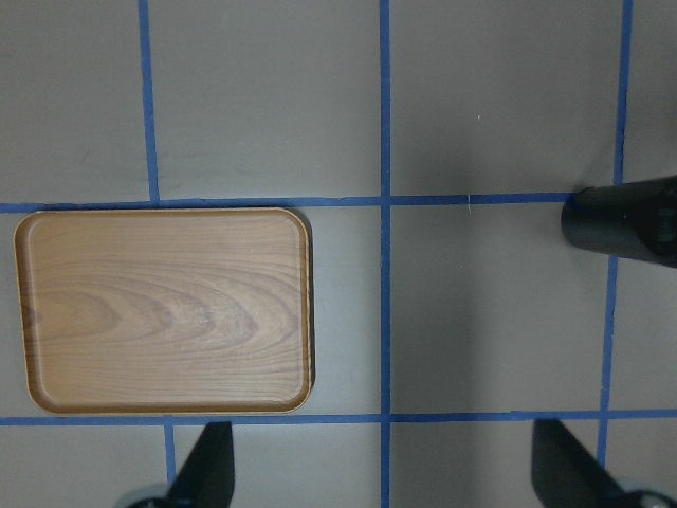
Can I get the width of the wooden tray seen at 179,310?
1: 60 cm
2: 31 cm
2: 31 cm
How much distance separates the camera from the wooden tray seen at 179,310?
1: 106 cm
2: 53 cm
2: 53 cm
